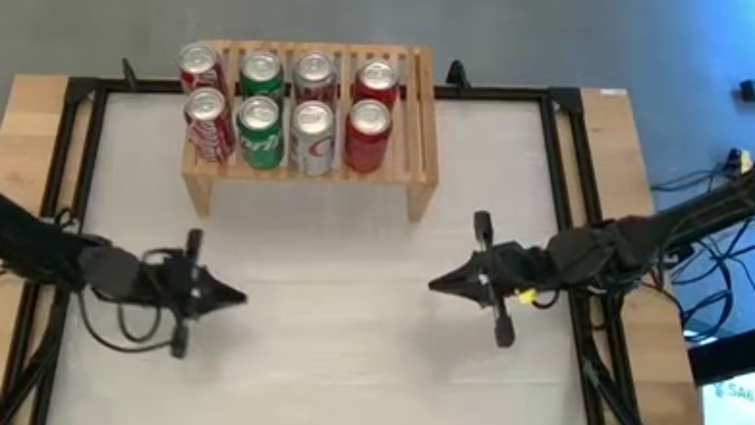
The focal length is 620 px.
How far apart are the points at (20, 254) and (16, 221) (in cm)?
15.0
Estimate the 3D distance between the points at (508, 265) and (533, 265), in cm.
6.5
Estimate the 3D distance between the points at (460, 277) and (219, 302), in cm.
34.1
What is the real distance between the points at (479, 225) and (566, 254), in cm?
13.5
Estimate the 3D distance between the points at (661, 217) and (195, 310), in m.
0.63
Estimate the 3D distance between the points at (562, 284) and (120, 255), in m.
0.57
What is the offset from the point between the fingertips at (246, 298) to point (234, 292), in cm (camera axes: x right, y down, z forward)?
-1.6, -1.0, -0.8
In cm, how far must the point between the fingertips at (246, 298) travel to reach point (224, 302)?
3.5
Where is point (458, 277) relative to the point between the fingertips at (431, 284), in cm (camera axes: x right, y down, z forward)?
3.5, -1.2, -1.2
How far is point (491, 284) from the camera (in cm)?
82.9
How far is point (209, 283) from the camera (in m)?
0.88
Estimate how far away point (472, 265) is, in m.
0.83
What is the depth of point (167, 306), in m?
0.87
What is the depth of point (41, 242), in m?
0.80
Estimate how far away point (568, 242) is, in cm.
73.6
